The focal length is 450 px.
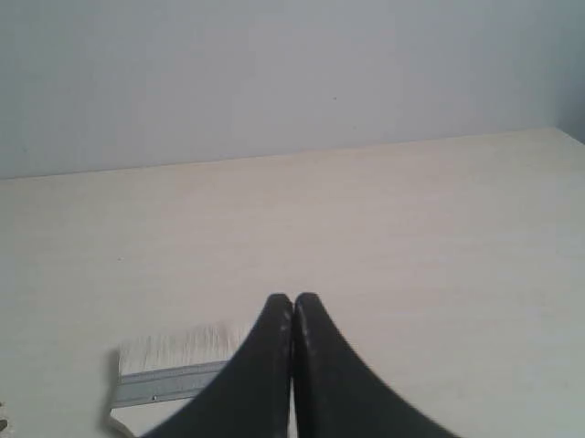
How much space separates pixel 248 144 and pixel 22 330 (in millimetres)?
383

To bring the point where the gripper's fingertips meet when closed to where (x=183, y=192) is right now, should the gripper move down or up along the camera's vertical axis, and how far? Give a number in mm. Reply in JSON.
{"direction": "up", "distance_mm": 45}

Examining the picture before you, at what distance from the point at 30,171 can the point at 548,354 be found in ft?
2.279

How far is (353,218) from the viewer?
1.688 feet

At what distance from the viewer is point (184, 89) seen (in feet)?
2.058

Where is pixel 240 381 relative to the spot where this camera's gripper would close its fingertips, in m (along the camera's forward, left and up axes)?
(-0.044, 0.010, 0.004)

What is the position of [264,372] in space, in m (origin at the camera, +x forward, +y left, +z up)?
(0.079, 0.005, -0.030)

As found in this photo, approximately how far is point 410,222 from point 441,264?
77 mm

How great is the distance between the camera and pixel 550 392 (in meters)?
0.309

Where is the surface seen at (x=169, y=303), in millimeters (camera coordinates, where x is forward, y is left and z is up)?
(413, 111, -93)

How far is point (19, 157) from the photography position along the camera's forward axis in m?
0.669

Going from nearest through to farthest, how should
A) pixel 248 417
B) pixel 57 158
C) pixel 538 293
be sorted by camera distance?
pixel 248 417 < pixel 538 293 < pixel 57 158

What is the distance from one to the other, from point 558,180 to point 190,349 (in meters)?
0.475

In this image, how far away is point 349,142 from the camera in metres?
0.683

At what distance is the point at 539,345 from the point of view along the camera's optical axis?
344 millimetres

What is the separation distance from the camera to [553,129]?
0.691m

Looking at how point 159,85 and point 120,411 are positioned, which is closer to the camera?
point 120,411

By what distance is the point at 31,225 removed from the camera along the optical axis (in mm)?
554

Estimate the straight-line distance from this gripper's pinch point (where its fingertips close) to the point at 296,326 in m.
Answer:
0.023

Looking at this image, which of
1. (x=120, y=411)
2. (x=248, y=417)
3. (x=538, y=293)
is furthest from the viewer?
(x=538, y=293)

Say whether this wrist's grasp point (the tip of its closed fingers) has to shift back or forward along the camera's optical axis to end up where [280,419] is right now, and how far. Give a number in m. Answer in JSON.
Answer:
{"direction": "back", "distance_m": 0.055}

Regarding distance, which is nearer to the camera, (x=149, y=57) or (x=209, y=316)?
(x=209, y=316)

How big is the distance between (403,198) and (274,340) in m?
0.478

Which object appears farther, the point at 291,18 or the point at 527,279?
the point at 291,18

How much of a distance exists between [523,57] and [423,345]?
0.469 meters

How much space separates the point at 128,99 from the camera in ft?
2.067

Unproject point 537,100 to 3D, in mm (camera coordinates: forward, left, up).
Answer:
(665, -360, 148)
